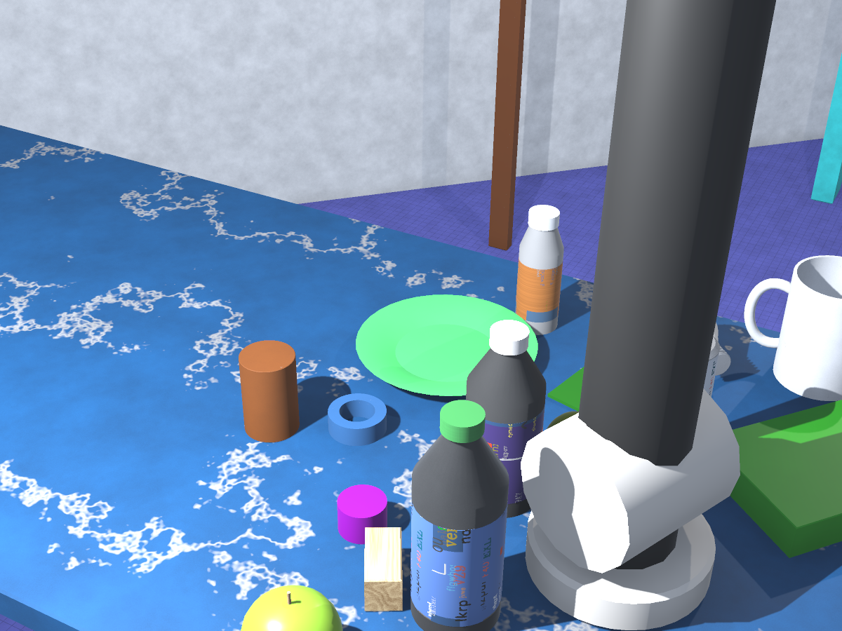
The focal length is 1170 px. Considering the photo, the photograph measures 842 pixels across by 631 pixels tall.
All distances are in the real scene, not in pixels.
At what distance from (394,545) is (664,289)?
0.297 metres

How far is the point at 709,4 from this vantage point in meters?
0.626

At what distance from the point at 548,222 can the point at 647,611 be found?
41.6cm

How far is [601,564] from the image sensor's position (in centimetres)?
82.2

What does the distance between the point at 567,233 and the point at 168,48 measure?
1.180m

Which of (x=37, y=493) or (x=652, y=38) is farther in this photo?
(x=37, y=493)

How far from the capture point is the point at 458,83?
3324 millimetres

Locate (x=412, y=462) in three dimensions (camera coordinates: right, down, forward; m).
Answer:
(-0.007, 0.127, 1.009)

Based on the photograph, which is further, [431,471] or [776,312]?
[776,312]

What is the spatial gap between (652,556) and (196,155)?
255.8cm

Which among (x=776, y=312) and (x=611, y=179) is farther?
(x=776, y=312)

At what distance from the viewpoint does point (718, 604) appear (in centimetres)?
87.3

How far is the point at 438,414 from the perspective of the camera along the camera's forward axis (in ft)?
3.502

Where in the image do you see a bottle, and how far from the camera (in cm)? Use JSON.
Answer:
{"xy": [458, 526], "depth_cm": 78.0}

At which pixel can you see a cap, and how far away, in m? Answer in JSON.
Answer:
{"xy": [361, 512], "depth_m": 0.913}

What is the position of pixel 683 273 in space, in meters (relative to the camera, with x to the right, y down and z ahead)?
(0.161, -0.026, 0.717)

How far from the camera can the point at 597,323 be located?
770 mm

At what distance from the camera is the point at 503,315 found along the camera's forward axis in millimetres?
1185

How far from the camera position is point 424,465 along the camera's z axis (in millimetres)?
789
